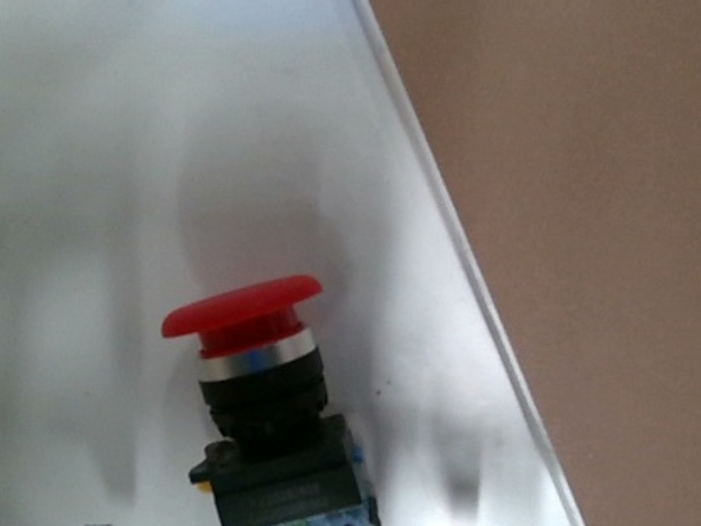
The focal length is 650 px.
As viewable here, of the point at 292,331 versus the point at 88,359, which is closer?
the point at 292,331

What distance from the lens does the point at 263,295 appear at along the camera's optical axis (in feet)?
0.502

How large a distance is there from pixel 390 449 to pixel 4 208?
129mm

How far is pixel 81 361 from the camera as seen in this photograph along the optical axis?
0.611ft

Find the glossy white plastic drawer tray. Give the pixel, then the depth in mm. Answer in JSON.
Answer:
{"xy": [14, 208], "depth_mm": 187}

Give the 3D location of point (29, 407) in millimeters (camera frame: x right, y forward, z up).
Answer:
(-93, 185, -42)

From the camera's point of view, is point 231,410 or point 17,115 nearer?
point 231,410

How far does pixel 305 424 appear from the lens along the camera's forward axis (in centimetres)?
15.5

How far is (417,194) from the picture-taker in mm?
182

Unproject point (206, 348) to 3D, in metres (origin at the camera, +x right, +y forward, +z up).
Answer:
(-0.035, 0.156, -0.021)

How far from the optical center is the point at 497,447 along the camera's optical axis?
0.177 metres

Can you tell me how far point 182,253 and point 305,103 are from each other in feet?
0.178

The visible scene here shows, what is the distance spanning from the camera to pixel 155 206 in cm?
18.5

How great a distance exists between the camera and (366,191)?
0.599 feet

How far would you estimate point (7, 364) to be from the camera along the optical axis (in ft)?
0.611

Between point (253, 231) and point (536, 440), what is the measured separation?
9.8 cm

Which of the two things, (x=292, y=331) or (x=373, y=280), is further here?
(x=373, y=280)
